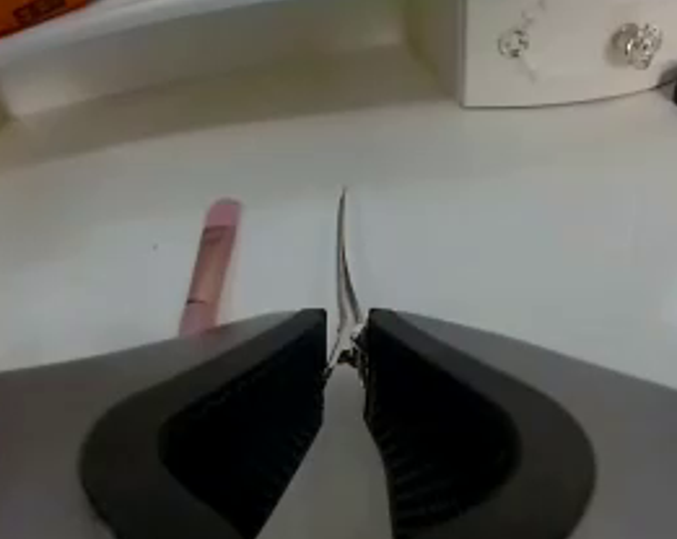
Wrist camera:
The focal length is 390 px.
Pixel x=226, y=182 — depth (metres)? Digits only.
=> 0.189
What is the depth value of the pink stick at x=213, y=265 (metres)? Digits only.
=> 0.157
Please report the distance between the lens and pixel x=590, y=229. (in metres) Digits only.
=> 0.141
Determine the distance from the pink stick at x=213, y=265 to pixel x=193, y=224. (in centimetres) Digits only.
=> 3.1
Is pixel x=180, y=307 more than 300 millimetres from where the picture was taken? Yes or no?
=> no
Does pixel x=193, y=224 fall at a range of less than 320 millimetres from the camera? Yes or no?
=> yes
